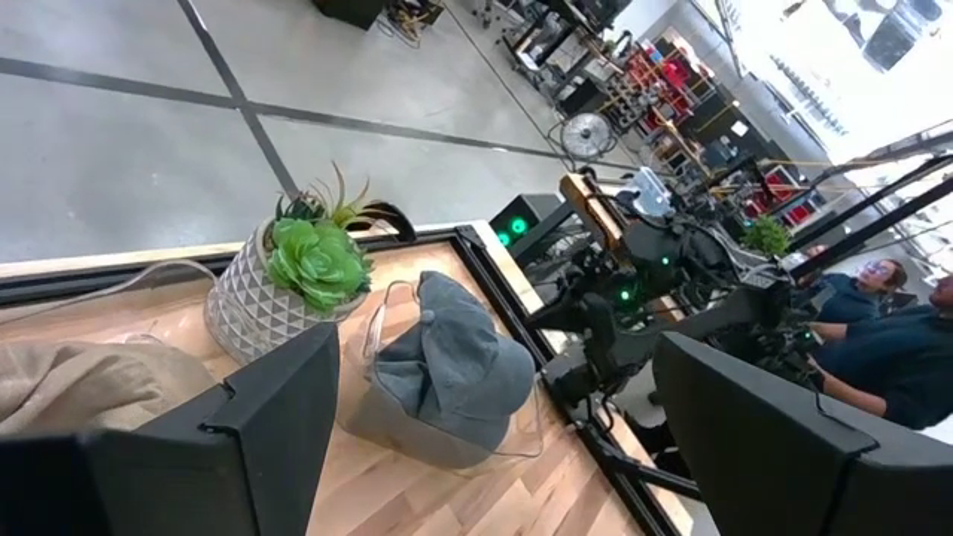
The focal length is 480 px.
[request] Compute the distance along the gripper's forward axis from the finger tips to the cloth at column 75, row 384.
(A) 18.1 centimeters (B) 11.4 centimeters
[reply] (A)
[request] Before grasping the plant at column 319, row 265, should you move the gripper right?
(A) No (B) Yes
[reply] (A)
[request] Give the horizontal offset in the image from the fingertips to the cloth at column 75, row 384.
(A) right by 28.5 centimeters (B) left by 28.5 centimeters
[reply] (B)
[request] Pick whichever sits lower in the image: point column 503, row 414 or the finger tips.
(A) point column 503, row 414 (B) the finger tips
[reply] (A)
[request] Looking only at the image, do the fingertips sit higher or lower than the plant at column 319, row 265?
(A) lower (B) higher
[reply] (A)
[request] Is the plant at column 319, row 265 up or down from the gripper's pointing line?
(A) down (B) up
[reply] (A)
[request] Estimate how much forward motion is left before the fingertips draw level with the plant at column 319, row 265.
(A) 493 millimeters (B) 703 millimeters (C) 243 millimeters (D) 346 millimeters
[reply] (D)
